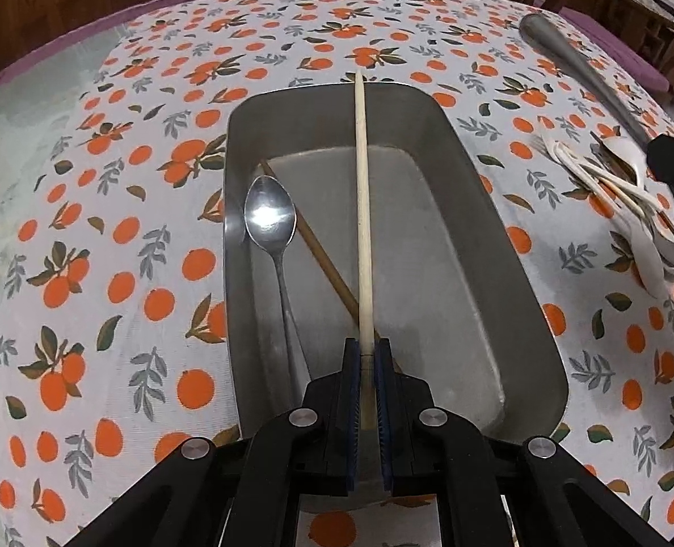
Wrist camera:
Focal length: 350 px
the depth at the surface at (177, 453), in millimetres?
65

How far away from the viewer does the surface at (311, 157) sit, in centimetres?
22.8

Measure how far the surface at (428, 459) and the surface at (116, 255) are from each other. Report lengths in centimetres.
21.4

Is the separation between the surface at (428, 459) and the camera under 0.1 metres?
Yes.

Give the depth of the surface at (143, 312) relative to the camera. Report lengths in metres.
0.179

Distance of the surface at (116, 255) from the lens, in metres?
0.195

